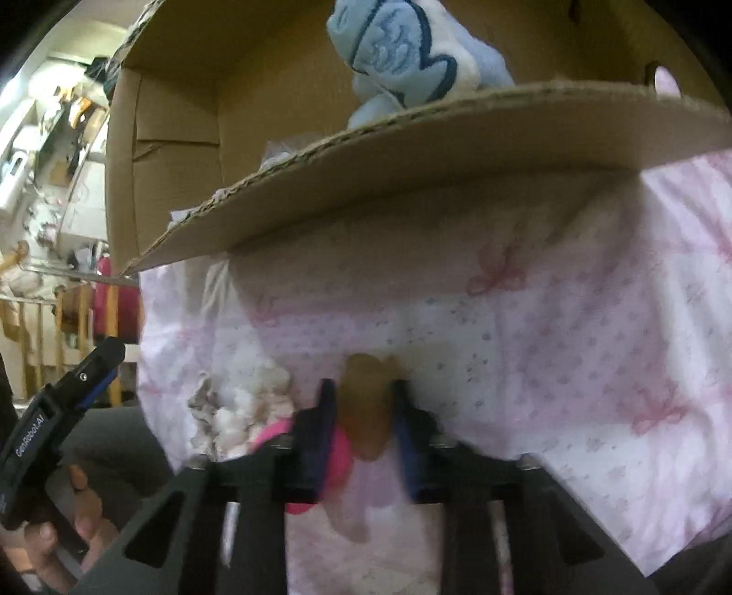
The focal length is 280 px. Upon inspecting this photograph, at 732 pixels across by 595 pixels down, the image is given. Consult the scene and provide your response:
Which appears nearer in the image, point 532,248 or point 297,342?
point 532,248

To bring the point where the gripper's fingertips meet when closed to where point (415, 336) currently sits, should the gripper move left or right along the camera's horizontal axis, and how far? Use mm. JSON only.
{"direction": "right", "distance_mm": 21}

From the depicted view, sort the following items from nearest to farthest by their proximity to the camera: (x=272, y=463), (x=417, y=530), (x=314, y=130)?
(x=272, y=463) → (x=417, y=530) → (x=314, y=130)

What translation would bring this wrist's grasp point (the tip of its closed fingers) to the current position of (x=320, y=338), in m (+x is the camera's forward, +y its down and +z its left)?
(0.014, -0.026, 0.023)

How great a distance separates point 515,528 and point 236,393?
143mm

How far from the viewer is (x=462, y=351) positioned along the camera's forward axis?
107 mm

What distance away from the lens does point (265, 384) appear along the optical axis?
0.146m

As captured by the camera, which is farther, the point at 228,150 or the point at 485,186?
the point at 228,150

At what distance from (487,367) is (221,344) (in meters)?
0.173

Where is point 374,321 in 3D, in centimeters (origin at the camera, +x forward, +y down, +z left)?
(12.9, 0.2, -0.5)

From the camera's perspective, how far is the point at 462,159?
6.5cm

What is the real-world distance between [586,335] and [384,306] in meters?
0.087

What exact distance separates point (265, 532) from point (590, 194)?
153 mm

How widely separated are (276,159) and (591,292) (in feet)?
0.563

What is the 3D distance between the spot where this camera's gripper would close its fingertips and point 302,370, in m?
0.040

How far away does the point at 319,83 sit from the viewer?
12.9cm

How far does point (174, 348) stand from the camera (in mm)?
228

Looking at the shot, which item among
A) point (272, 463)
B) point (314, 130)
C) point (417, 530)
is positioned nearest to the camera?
point (272, 463)

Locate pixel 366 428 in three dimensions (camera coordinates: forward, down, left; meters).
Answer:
(0.120, 0.050, -0.001)

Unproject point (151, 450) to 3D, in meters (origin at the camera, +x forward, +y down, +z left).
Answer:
(0.224, 0.150, 0.240)

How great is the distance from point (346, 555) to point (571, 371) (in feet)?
0.438

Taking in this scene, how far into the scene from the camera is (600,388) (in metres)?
0.072

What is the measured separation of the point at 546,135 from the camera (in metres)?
0.042

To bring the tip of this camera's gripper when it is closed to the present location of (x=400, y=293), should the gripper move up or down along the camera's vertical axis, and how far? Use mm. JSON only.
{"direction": "up", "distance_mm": 47}

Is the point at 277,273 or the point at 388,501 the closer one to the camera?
the point at 388,501

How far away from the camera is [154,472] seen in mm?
208

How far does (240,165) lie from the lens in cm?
17.5
